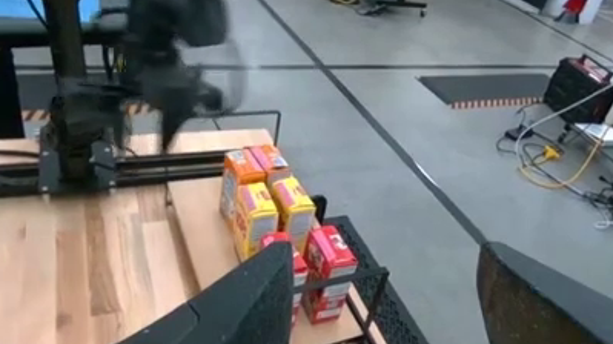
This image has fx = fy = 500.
> How far from the camera would you say pixel x=343, y=25 is, in m?
Roughly 4.66 metres.
> Calculate the distance from pixel x=389, y=314 to pixel x=343, y=25. I need it in m.
I get 3.91 metres.
> Can you tell how far pixel x=389, y=314 is from the camera, in m?
It's about 1.14 metres away.
> What's the distance from my viewpoint to pixel x=383, y=34, in m?
I'd say 4.60 metres.
> Of pixel x=257, y=8 and pixel x=45, y=335, which lies nearer to the camera?
That's pixel x=45, y=335.
> Estimate the distance between the camera and pixel x=564, y=122. I need it in m.
Looks like 3.51 metres.
> Using depth, how far is pixel x=131, y=261 from pixel x=383, y=34, in m?
It's about 4.17 metres.
